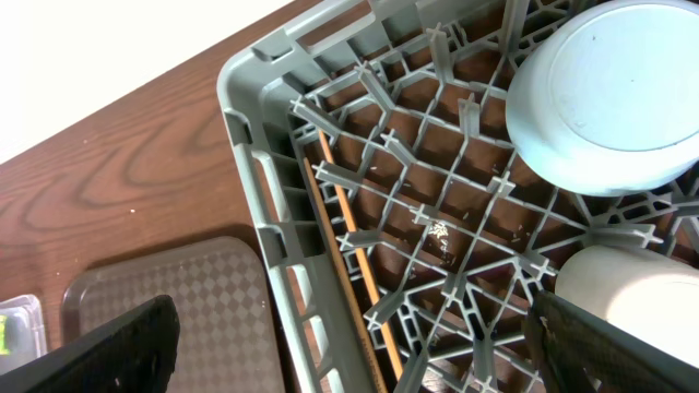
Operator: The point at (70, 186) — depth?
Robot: 47.4 cm.
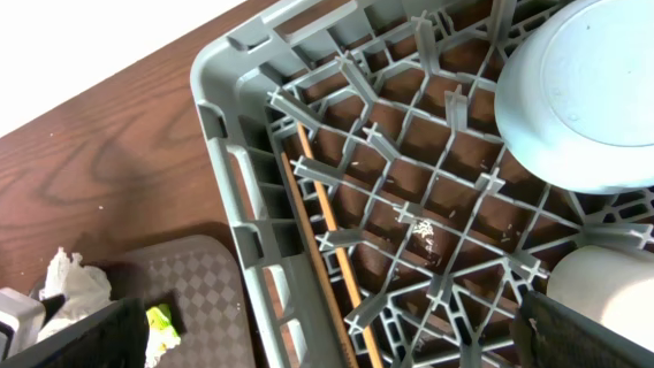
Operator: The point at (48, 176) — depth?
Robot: 46.6 cm.
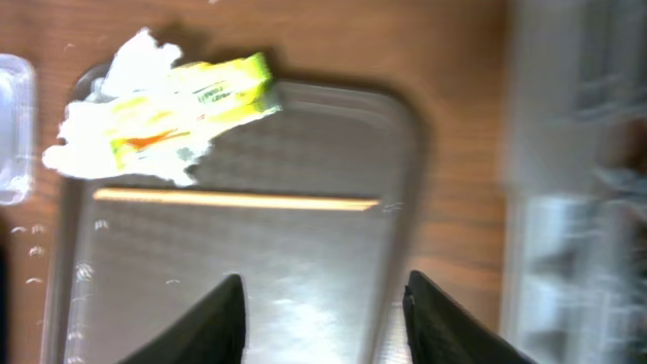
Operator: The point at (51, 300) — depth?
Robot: 31.9 cm.
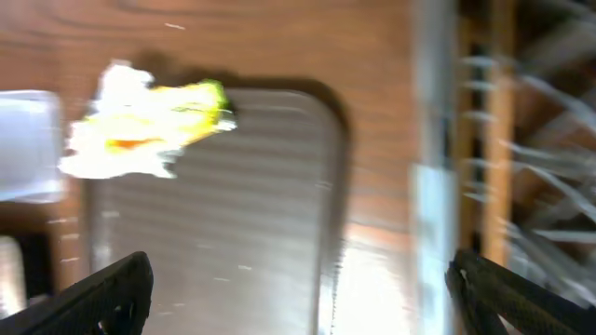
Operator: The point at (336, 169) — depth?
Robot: 25.0 cm.
